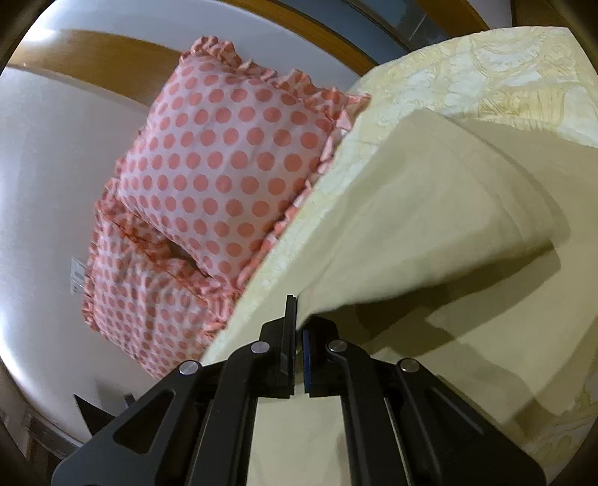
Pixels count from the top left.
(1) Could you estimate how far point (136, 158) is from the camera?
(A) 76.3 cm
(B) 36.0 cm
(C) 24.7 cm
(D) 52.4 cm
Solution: B
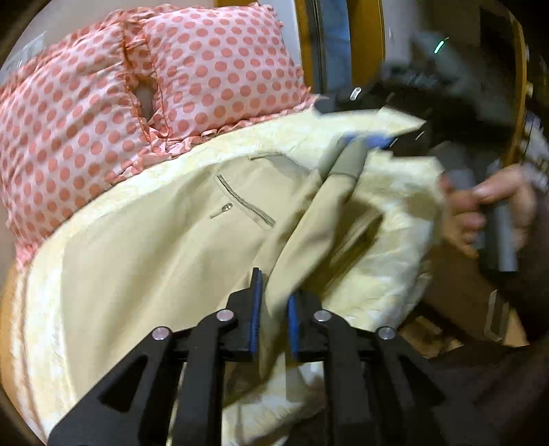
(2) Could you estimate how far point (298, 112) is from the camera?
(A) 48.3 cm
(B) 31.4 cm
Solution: A
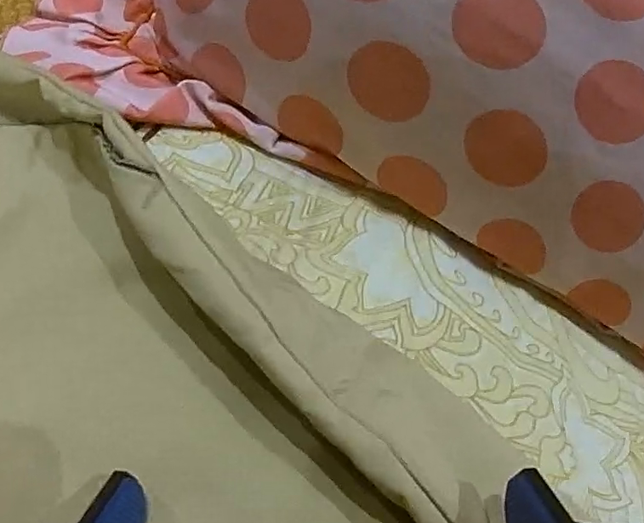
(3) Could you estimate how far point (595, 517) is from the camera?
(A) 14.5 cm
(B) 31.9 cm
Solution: A
